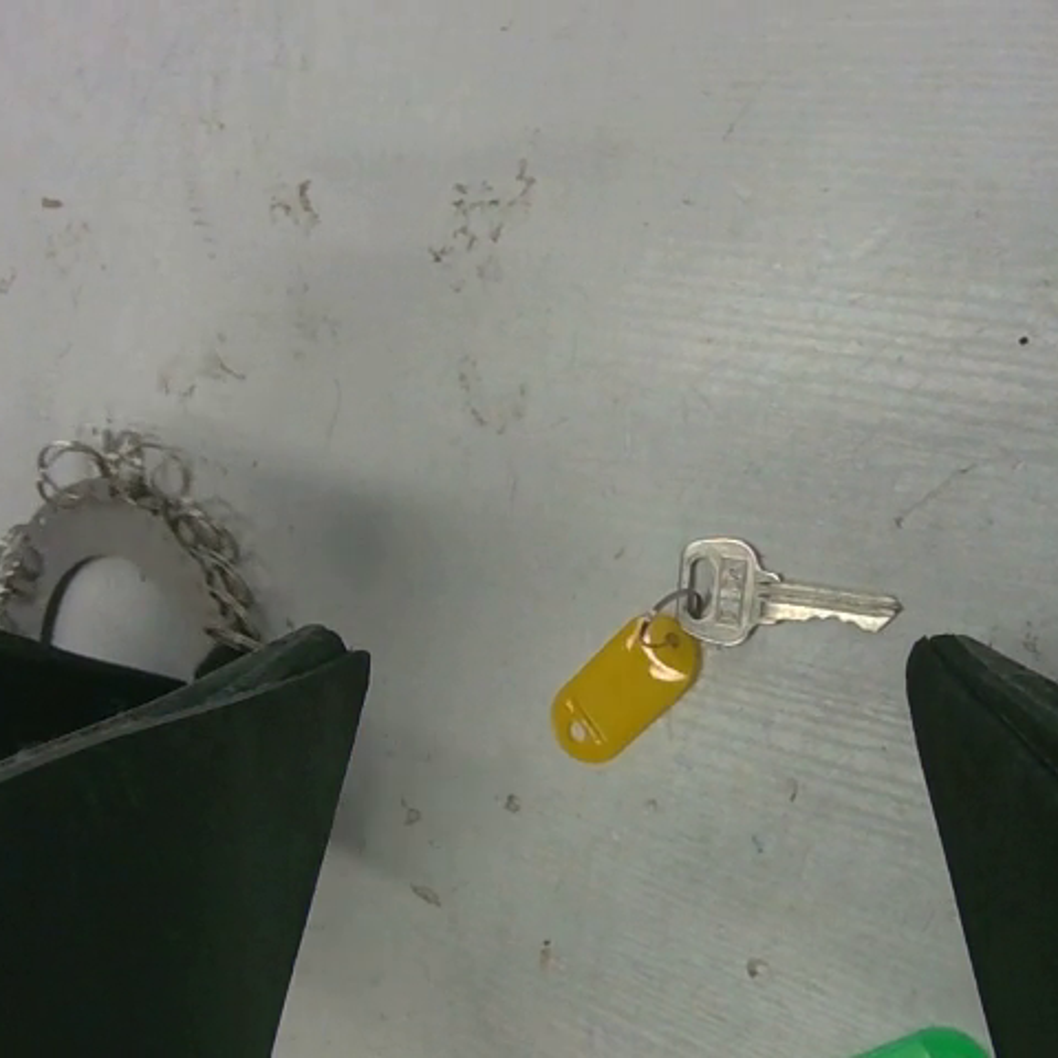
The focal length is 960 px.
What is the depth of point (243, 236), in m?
0.30
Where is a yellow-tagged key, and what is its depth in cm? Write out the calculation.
Pixel: (640, 671)
Endpoints: (593, 658), (654, 719)
Span in pixels = √((654 - 593)² + (719 - 658)²) = 86 px
Physical span ≈ 2.2 cm
Distance = focal length × physical span / span in pixels = 960 × 2.2 / 86 = 24.6 cm
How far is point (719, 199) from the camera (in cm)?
22.7
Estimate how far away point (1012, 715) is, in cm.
10.7
